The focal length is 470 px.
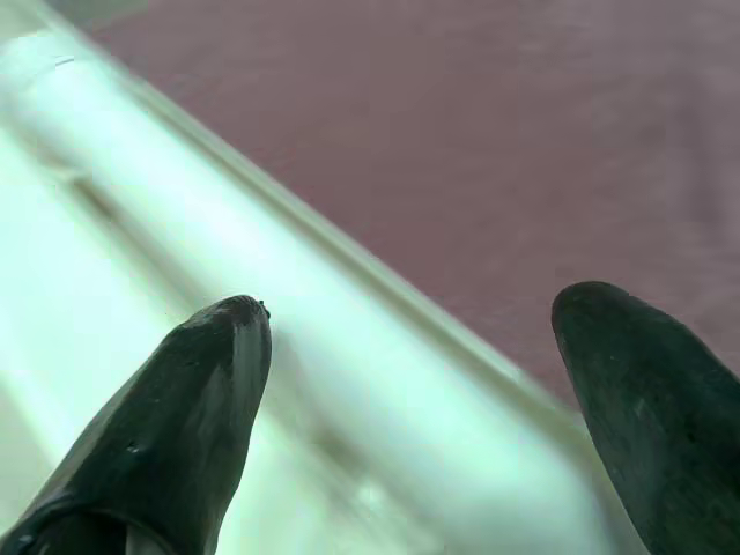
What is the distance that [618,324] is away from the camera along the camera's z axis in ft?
0.267

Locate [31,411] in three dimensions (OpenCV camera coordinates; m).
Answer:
(-0.157, 0.062, 0.214)

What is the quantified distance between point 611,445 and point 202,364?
0.218 ft

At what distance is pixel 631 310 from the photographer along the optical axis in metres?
0.082

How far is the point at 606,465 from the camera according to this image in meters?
0.079

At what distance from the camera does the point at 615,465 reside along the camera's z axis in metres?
0.075

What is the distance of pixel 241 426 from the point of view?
7.8 centimetres

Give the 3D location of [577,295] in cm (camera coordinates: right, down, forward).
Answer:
(4.2, 0.4, 9.6)

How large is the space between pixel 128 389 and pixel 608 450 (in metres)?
0.075

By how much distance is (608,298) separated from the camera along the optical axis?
0.291ft

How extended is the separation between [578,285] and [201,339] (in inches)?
2.97

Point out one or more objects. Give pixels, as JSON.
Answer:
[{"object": "leg", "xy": [347, 380]}]

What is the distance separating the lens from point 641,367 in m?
0.070

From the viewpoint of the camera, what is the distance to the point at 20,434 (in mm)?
210
